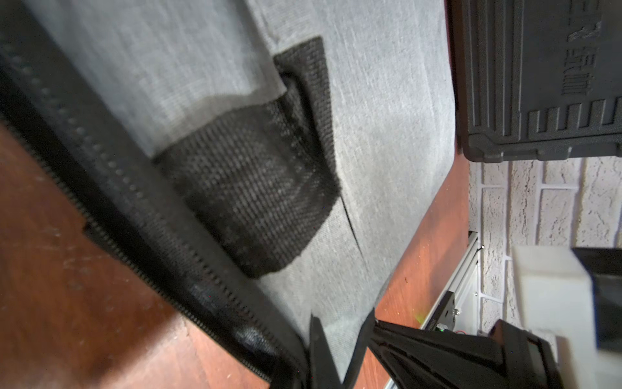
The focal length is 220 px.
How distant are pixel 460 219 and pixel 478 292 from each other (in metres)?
0.305

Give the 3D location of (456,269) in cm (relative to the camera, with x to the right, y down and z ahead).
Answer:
(29.1, 12.9, 42.3)

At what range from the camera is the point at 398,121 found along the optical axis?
149 mm

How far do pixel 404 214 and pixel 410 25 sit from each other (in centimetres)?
12.6

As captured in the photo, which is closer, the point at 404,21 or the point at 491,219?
the point at 404,21

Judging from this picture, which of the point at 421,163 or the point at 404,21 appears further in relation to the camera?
the point at 421,163

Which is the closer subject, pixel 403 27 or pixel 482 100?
pixel 403 27

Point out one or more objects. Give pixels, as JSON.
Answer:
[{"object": "black handle strap", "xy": [255, 189]}, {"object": "open zipper teeth", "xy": [120, 255]}]

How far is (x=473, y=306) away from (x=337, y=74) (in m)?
0.655

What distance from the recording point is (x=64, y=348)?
0.080 meters

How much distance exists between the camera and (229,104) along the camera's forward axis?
0.067m

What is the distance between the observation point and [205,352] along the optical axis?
114 millimetres

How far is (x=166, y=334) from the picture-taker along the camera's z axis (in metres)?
0.102

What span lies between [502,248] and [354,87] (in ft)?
2.066

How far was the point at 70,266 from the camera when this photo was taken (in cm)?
8.0

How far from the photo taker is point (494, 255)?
1.756 feet

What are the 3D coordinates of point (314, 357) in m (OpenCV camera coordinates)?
(0.002, 0.047, 0.069)

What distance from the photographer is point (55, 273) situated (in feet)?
0.255
